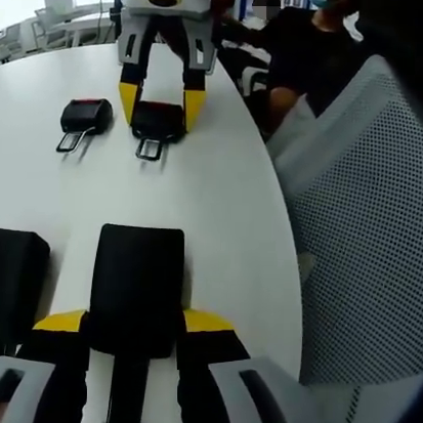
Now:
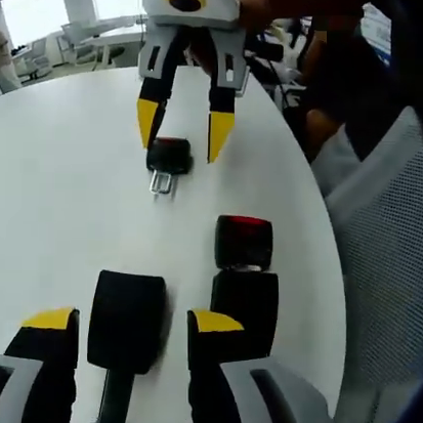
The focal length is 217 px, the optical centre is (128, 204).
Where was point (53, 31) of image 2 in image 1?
[29, 17]
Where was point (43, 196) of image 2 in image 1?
out of view
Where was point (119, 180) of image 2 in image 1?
[40, 141]
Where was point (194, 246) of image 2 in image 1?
[101, 200]
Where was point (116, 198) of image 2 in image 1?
[33, 157]
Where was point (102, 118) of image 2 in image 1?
[43, 88]
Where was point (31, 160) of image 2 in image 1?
out of view
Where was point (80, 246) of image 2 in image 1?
out of view
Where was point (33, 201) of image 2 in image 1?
out of view
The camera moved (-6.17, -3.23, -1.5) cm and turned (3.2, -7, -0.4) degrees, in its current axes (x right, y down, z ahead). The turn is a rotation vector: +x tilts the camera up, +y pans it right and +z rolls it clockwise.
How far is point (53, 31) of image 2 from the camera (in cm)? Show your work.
Same point in image 1: (29, 17)
Lens distortion: too large to triangulate
Depth by eye ≈ 288.8 cm
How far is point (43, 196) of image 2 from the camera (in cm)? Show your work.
Same point in image 1: out of view, so can't triangulate
Depth by eye ≈ 26.5 cm
